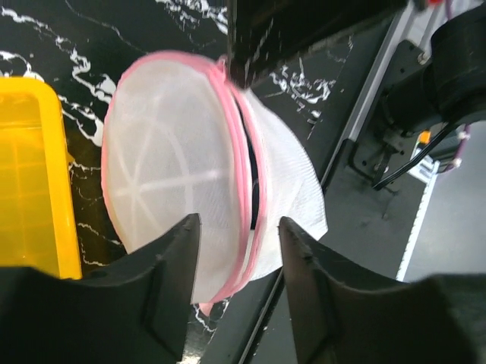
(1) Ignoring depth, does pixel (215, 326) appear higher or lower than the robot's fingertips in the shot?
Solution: Lower
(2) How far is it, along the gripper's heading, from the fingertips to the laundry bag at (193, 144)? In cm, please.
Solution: 3.5cm
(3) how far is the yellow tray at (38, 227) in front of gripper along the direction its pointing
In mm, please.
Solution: 48mm
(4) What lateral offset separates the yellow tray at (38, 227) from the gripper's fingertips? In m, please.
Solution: Left by 0.169m
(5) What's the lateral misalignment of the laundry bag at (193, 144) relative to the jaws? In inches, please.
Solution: Left by 1.0in
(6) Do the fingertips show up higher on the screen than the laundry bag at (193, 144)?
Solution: No
